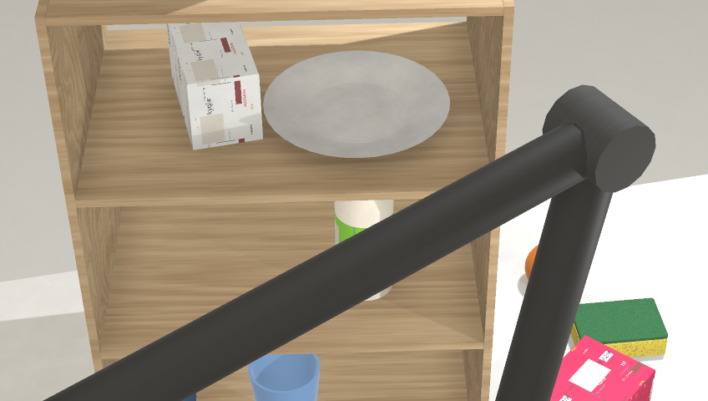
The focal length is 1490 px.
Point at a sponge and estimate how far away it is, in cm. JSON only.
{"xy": [623, 326], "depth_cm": 172.8}
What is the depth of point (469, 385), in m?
1.64
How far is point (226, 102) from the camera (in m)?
1.38
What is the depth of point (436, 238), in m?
1.03
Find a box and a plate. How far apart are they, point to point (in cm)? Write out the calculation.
Box: pixel (215, 83), depth ≈ 135.9 cm
Plate: pixel (356, 104), depth ≈ 144.8 cm
Offset in the image plane ≈ 13.0 cm
Depth offset = 144.8 − 135.9 = 8.9 cm
Total distance = √(offset in the image plane² + depth offset²) = √(13.0² + 8.9²) = 15.8 cm
